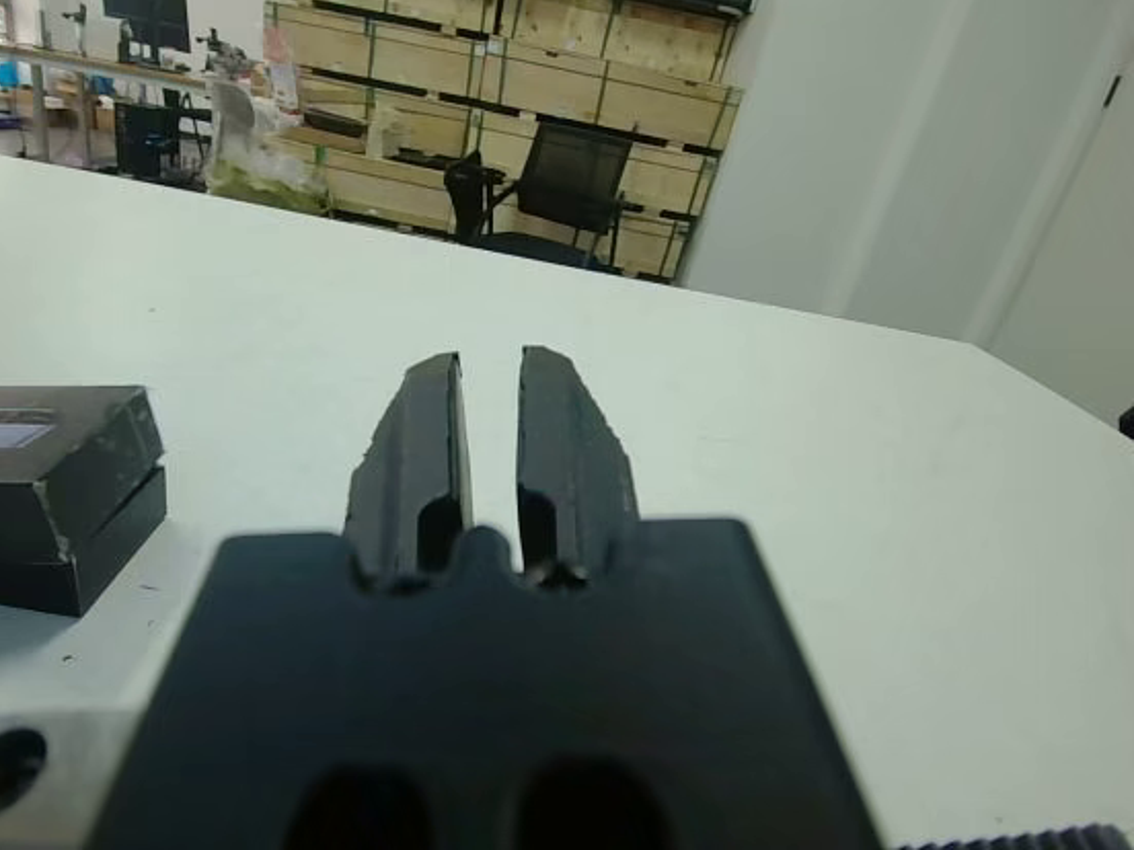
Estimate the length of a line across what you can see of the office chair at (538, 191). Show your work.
True size: about 71.0 cm
Endpoints: (447, 180), (619, 201)
Apparent size = sqrt((619 - 447)^2 + (201 - 180)^2) = 173 px
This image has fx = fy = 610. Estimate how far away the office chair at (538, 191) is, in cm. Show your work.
Distance from the camera = focal length * true size / apparent size = 610 * 71.0 / 173 = 250.3 cm
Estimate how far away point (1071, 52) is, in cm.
210.0
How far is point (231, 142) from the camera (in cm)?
260.3
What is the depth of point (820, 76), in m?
2.308
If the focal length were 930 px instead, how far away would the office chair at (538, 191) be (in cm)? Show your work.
Distance from the camera = focal length * true size / apparent size = 930 * 71.0 / 173 = 381.7 cm
